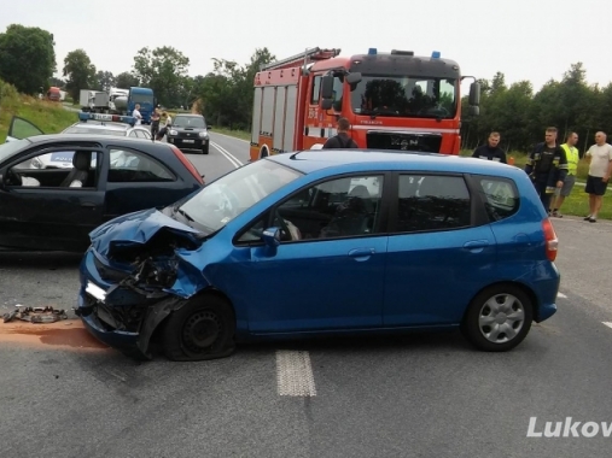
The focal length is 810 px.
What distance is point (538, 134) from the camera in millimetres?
68885

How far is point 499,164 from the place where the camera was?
7.06 meters

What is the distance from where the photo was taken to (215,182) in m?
7.19

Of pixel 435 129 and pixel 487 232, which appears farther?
pixel 435 129

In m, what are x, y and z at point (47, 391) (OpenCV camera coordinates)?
(-1.66, 1.04, 5.10)

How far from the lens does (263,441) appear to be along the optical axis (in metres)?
4.58

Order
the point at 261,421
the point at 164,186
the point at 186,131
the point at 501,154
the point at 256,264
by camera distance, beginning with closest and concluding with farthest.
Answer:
1. the point at 261,421
2. the point at 256,264
3. the point at 164,186
4. the point at 501,154
5. the point at 186,131

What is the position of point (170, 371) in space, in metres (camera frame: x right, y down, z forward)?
(-0.95, 1.00, 5.64)

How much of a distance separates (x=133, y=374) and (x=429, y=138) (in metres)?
10.1

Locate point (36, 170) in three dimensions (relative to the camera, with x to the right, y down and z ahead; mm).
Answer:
(-3136, -684, 9258)

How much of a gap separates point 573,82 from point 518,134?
8.05 meters

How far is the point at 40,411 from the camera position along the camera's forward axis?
4749 millimetres

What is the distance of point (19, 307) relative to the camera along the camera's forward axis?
7.02m

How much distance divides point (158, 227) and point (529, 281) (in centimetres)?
303

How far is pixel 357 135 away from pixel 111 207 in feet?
21.4

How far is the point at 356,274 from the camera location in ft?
20.2

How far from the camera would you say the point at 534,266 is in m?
6.77

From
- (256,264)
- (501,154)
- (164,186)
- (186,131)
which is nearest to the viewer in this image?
(256,264)

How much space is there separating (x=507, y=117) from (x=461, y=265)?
6897cm

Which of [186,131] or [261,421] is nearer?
[261,421]

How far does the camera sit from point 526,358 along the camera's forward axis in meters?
6.75

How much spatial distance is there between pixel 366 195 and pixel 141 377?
223 cm

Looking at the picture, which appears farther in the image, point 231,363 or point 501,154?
point 501,154
